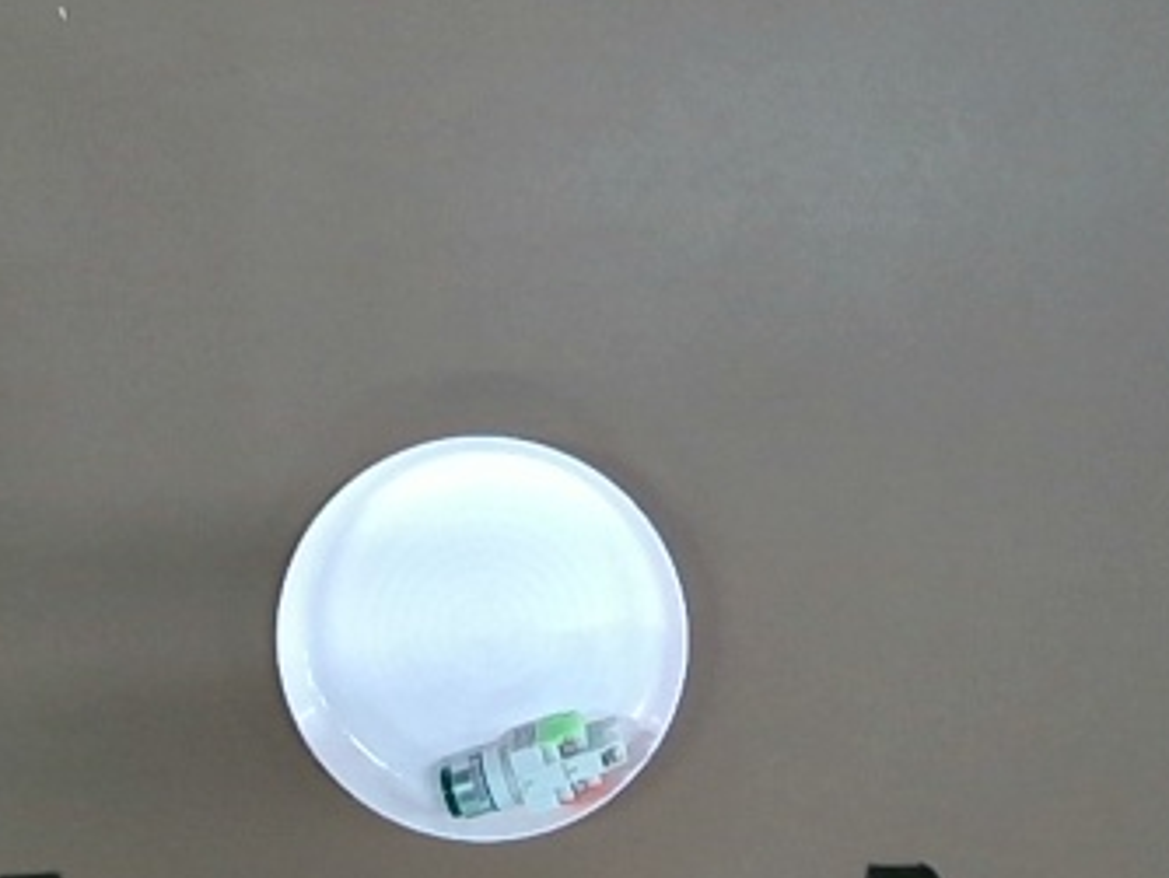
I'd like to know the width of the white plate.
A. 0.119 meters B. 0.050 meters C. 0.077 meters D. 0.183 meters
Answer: D
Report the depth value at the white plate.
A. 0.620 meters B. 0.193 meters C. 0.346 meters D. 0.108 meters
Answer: A
